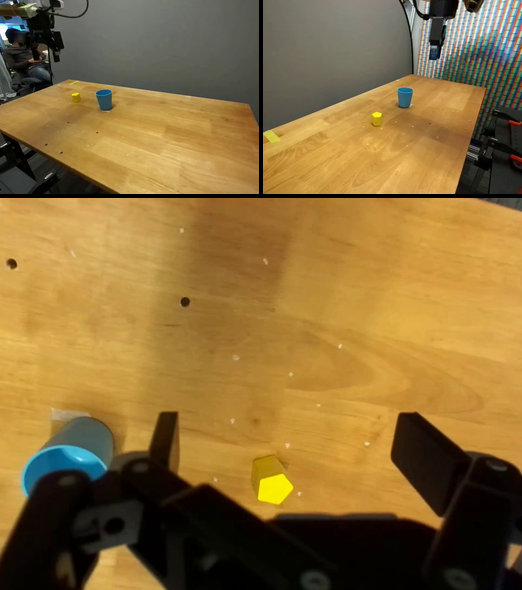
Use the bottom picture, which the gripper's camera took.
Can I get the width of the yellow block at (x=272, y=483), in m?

about 0.043 m

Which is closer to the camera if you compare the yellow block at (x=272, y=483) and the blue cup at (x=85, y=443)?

the blue cup

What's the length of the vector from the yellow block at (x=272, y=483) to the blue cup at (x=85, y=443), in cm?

about 20.7 cm

